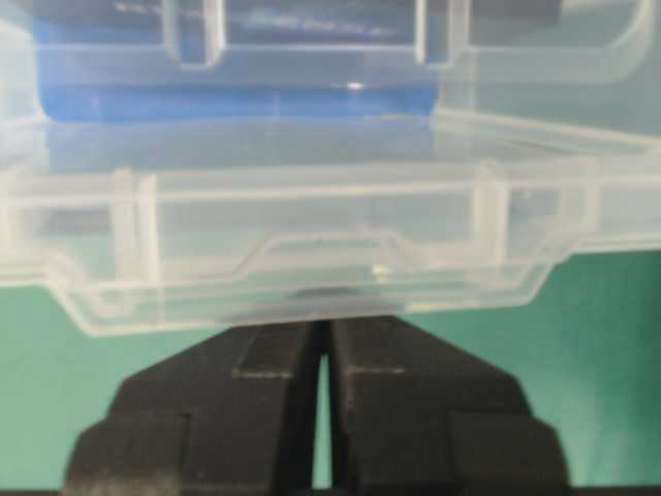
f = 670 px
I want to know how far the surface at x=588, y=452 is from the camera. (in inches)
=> The z-distance from the camera to the surface at x=588, y=452 is 14 in.
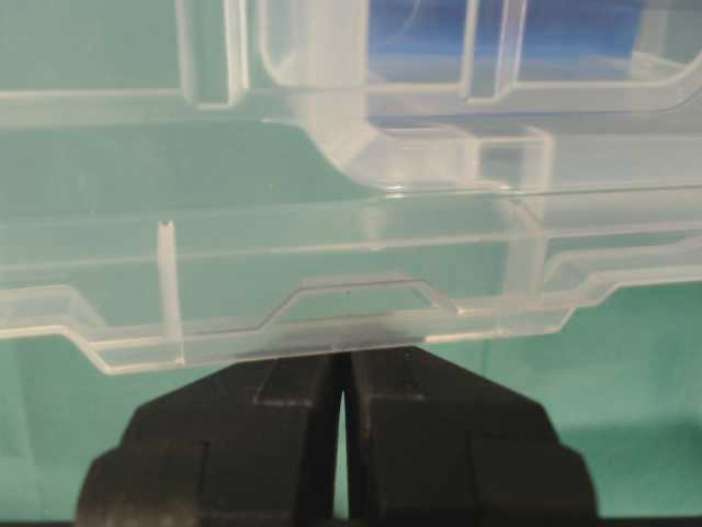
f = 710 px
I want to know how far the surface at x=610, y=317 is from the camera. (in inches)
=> The z-distance from the camera to the surface at x=610, y=317 is 16 in.
